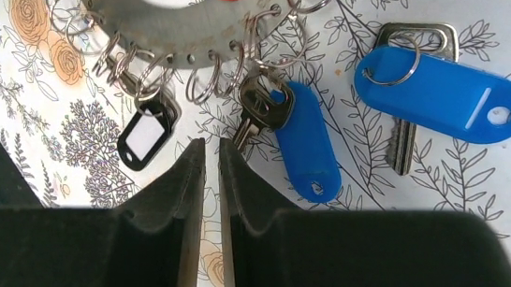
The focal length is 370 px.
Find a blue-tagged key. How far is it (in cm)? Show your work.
Position in the image: (464, 103)
Edges: (427, 126), (447, 61)
Size in pixels = √((447 − 427)² + (126 − 61)²) = 68 px
Real size ≈ 2.1 cm
Distance = focal length × real size ÷ size in pixels = 370 × 2.1 ÷ 68 = 11.4 cm
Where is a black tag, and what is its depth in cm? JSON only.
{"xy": [149, 131], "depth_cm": 18.9}
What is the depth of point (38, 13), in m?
0.21
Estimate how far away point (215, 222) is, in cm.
18.3
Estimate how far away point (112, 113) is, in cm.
20.2
